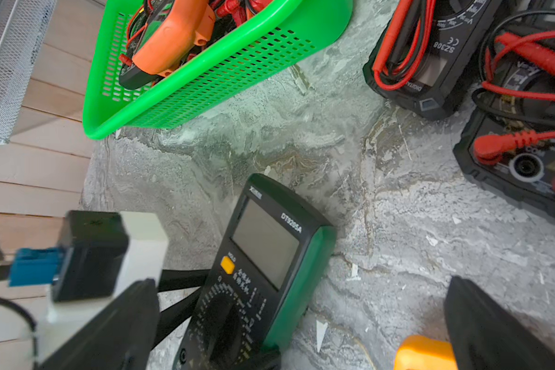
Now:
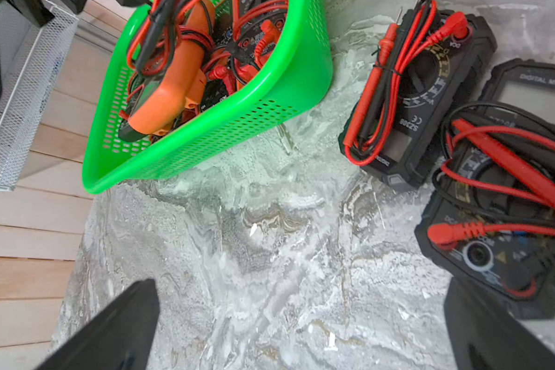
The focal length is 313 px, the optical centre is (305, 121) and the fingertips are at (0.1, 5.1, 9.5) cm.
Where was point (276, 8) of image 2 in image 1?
out of view
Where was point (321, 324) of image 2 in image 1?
[343, 257]
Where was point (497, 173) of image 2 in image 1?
[546, 86]
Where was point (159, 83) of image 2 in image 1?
[164, 18]
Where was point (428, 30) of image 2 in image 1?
out of view
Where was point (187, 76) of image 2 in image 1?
[196, 8]
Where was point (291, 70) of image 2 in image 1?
out of view
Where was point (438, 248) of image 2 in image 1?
[482, 164]
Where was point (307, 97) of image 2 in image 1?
[326, 31]
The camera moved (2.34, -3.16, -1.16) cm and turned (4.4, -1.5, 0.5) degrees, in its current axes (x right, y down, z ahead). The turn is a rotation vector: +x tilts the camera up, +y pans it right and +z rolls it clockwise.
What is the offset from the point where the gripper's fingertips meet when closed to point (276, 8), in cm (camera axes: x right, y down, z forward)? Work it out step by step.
Match in image 1: out of view, so can't triangulate
Depth by eye ≈ 29.2 cm
Right of the camera ≈ -2.7 cm
Down from the camera ≈ -9.8 cm
From the fingertips = (right, down, depth) - fingertips = (-2.7, -9.8, 29.2) - (0.1, 5.1, 9.5) = (-2.8, -14.9, 19.7) cm
Would the fingertips close on that exact spot? no
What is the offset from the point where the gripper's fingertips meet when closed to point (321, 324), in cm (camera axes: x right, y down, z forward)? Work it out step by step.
Match in image 1: (343, 257)
Lens distortion: small, but non-square pixels can throw off triangulation
Depth by eye ≈ 23.9 cm
Right of the camera ≈ 1.3 cm
Down from the camera ≈ 14.5 cm
From the fingertips = (right, down, depth) - fingertips = (1.3, 14.5, 23.9) - (0.1, 5.1, 9.5) = (1.2, 9.4, 14.4) cm
Would the fingertips close on that exact spot? no
